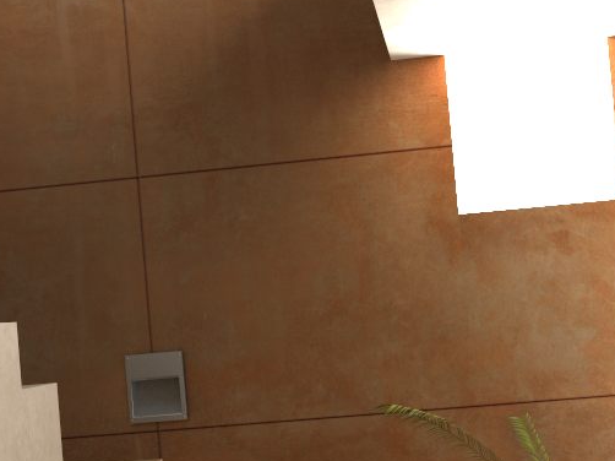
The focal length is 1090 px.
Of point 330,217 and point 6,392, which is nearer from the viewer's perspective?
point 6,392

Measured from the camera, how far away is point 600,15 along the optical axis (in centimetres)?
368

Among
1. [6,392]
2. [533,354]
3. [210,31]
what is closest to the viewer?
[6,392]

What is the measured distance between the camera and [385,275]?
405 cm

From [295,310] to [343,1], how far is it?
118 centimetres

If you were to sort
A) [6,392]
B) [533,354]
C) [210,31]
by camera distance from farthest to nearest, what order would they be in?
[210,31] > [533,354] > [6,392]

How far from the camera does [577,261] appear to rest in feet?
13.0

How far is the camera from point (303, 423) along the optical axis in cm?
406

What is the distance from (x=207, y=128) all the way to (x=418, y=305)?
105 cm

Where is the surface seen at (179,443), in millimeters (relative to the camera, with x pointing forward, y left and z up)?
(4124, 486, -808)

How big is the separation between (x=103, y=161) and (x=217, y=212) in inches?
19.3

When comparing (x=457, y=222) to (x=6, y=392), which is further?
(x=457, y=222)

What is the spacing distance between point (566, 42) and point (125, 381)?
210cm

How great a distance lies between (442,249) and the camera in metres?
4.03

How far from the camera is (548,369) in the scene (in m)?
3.94

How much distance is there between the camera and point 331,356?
4062 millimetres

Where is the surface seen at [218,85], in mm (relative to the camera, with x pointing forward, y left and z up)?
(4196, 337, 552)

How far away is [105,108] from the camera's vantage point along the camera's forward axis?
14.0ft

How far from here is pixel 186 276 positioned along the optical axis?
4.16 m

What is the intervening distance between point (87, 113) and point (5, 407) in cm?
171

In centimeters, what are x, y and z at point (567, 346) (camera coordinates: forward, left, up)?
(394, -96, -42)

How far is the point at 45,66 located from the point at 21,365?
3.81ft
